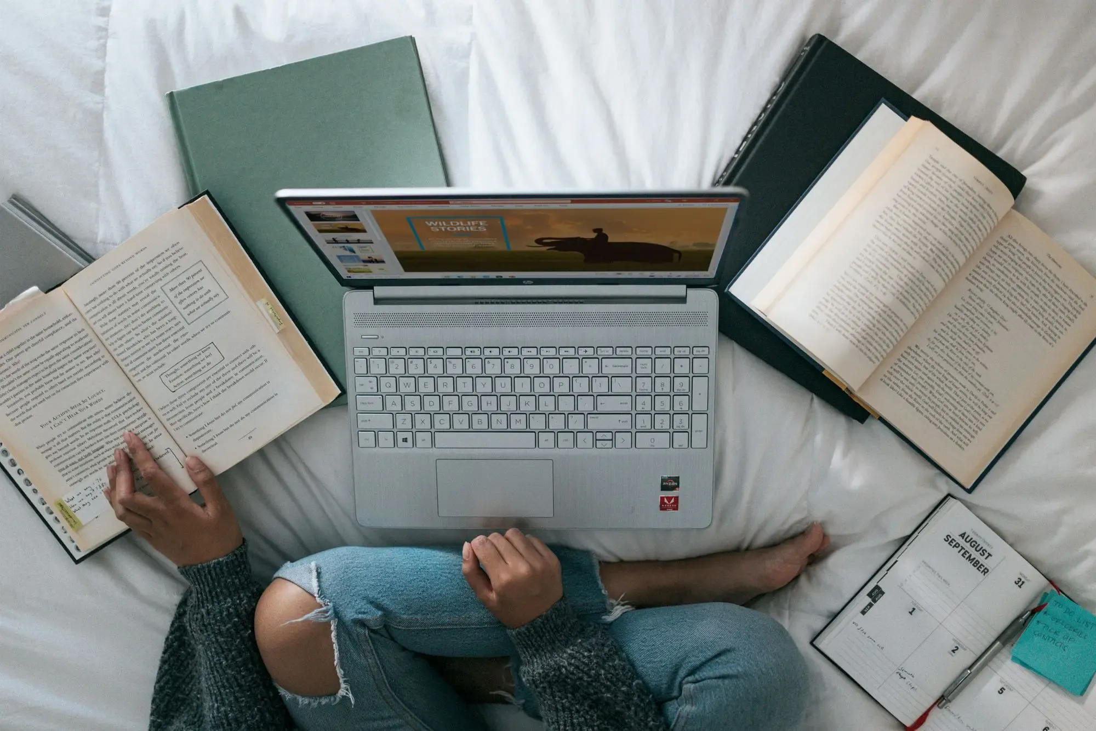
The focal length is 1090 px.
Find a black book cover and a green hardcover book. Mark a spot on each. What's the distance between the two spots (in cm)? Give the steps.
Black book cover: at (797, 163), depth ≈ 108.7 cm
Green hardcover book: at (306, 151), depth ≈ 110.8 cm
Difference across the image ≈ 49.6 cm
Depth difference = 110.8 - 108.7 = 2.1 cm
Straight-line distance = sqrt(difference across the image^2 + depth difference^2) = sqrt(49.6^2 + 2.1^2) = 49.6 cm
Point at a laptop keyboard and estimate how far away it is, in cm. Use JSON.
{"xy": [531, 398], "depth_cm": 107.3}
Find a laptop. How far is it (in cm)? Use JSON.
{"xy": [527, 353], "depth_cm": 107.0}
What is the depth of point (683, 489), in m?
1.072
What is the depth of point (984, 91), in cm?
108.4
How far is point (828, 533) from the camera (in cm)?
112.6
